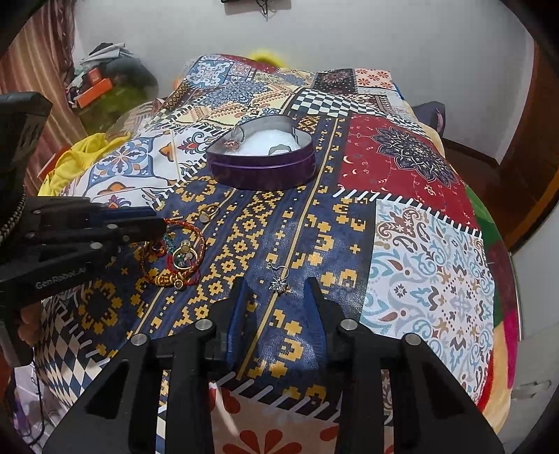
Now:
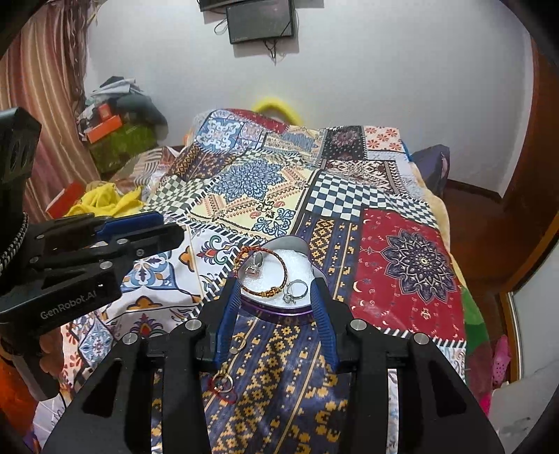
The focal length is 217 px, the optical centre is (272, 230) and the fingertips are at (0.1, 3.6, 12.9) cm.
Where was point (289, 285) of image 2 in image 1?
[272, 149]
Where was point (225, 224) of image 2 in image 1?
[209, 122]
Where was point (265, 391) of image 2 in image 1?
[238, 261]
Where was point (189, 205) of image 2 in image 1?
[175, 116]
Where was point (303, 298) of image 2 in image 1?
[287, 154]
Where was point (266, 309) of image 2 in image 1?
[244, 166]
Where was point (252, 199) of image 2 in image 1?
[237, 104]
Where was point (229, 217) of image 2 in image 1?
[214, 117]
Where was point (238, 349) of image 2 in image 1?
[210, 216]
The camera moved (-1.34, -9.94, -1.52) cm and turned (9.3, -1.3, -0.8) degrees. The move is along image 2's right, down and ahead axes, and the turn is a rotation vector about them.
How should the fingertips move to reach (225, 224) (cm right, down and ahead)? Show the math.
Match in image 1: (209, 122)
Lens distortion: too large to triangulate
Estimated depth ≈ 31.0 cm
Right of the camera ≈ -6.8 cm
Down from the camera ≈ -1.0 cm
From the fingertips = (right, down, depth) − fingertips = (-6.8, -1.0, 31.0) − (0.1, 3.6, 12.9) = (-6.9, -4.6, 18.1) cm
Between the fingers? no
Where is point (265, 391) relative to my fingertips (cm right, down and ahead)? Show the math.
Match in image 1: (238, 261)
Lens distortion: too large to triangulate
Estimated depth ≈ 15.3 cm
Right of the camera ≈ -0.6 cm
Down from the camera ≈ 14.2 cm
From the fingertips = (right, down, depth) − fingertips = (-0.6, 14.2, 15.3) − (0.1, 3.6, 12.9) = (-0.7, 10.6, 2.4) cm
Between the fingers? no
